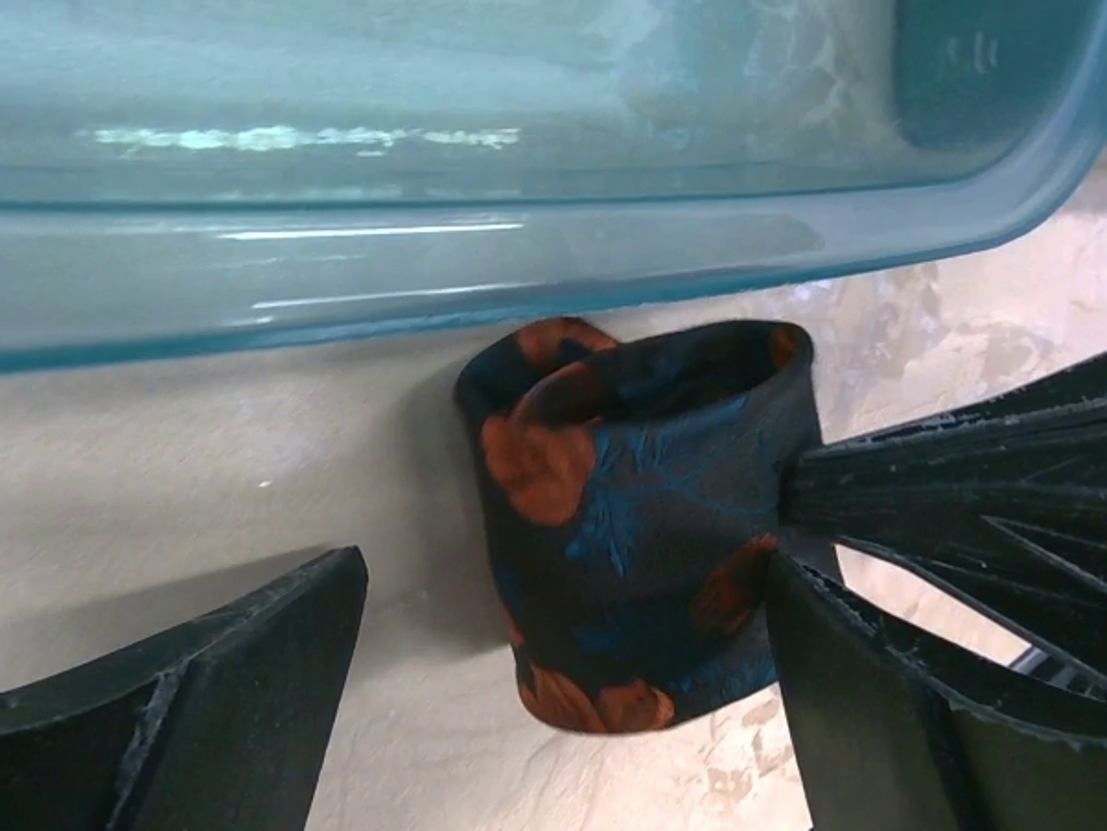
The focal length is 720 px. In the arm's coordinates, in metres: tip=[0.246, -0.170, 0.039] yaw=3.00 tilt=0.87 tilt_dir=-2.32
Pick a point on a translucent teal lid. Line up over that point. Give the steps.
Translucent teal lid: pixel (231, 174)
Spot straight below the gripper: (561, 566)
Error right in the picture ≈ -0.052 m
Error up in the picture ≈ 0.075 m
Picture right, in the arm's axes = (cos(yaw), sin(yaw)) = (cos(3.00), sin(3.00)) = (-0.990, 0.141)
Picture up, in the arm's axes = (-sin(yaw), cos(yaw)) = (-0.141, -0.990)
Move = error right × picture right + error up × picture up = -0.052 × (-0.990, 0.141) + 0.075 × (-0.141, -0.990) = (0.041, -0.082) m
New position = tip + move = (0.246, -0.170) + (0.041, -0.082) = (0.287, -0.252) m
Distance to move = √(0.041² + (-0.082)²) = 0.092 m
Lined up to begin with (within 0.02 m)? 0.092 ≥ 0.02, so no
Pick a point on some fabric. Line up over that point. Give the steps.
Fabric: pixel (632, 461)
Spot straight below the gripper: (561, 566)
Error right in the picture ≈ 0.000 m
Error up in the picture ≈ 0.025 m
Picture right, in the arm's axes = (cos(yaw), sin(yaw)) = (cos(3.00), sin(3.00)) = (-0.990, 0.141)
Picture up, in the arm's axes = (-sin(yaw), cos(yaw)) = (-0.141, -0.990)
Move = error right × picture right + error up × picture up = 0.000 × (-0.990, 0.141) + 0.025 × (-0.141, -0.990) = (-0.004, -0.025) m
New position = tip + move = (0.246, -0.170) + (-0.004, -0.025) = (0.242, -0.195) m
Distance to move = √((-0.004)² + (-0.025)²) = 0.025 m
Lined up to begin with (within 0.02 m)? 0.025 ≥ 0.02, so no
